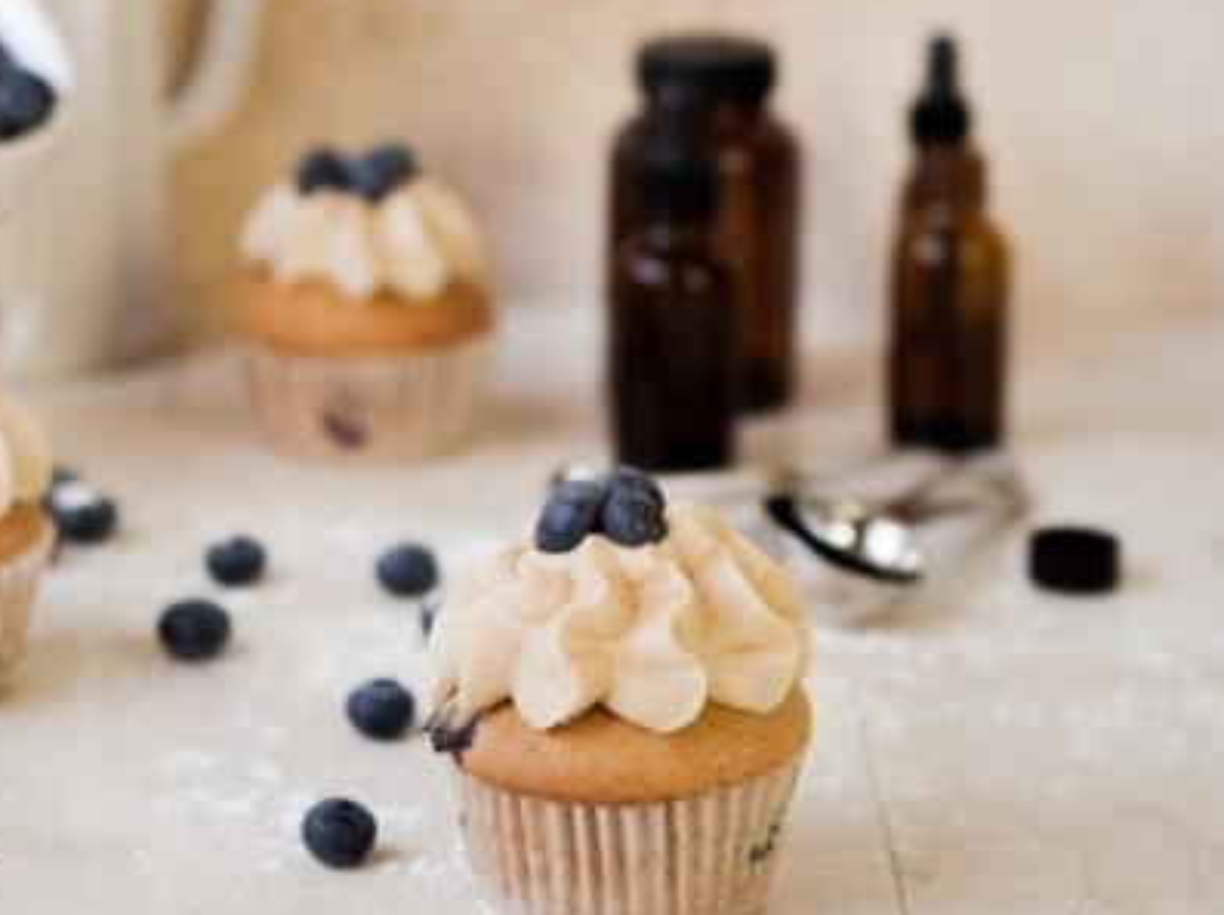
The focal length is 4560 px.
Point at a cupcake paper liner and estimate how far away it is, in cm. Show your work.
Location: (627, 861)
Endpoints: (476, 867), (778, 851)
Span in the image = √((778 - 476)² + (867 - 851)²) = 302 px
Actual span ≈ 5.6 cm
Depth = focal length × actual span / span in the image = 4560 × 5.6 / 302 = 84.6 cm
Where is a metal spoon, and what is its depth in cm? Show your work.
Location: (883, 534)
Endpoints: (793, 562), (1018, 482)
Span in the image = √((1018 - 793)² + (562 - 482)²) = 239 px
Actual span ≈ 5.2 cm
Depth = focal length × actual span / span in the image = 4560 × 5.2 / 239 = 99.2 cm
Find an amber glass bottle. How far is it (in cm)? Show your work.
Location: (948, 281)
Endpoints: (941, 35), (954, 451)
Span in the image = √((954 - 941)² + (451 - 35)²) = 416 px
Actual span ≈ 10.2 cm
Depth = focal length × actual span / span in the image = 4560 × 10.2 / 416 = 111.8 cm
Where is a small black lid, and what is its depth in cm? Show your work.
Location: (707, 69)
Endpoints: (636, 66), (775, 72)
Span in the image = √((775 - 636)² + (72 - 66)²) = 139 px
Actual span ≈ 3.4 cm
Depth = focal length × actual span / span in the image = 4560 × 3.4 / 139 = 111.5 cm
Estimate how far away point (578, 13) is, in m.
1.233
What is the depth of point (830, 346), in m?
1.223
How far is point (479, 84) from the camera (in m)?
1.235
